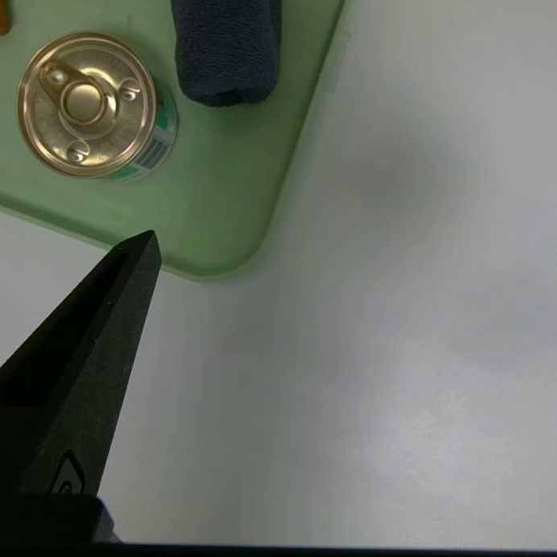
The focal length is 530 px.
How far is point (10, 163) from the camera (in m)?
0.275
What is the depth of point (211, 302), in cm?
27.0
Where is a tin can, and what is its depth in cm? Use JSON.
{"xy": [95, 106], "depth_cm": 23.5}
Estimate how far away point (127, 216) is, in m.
0.271
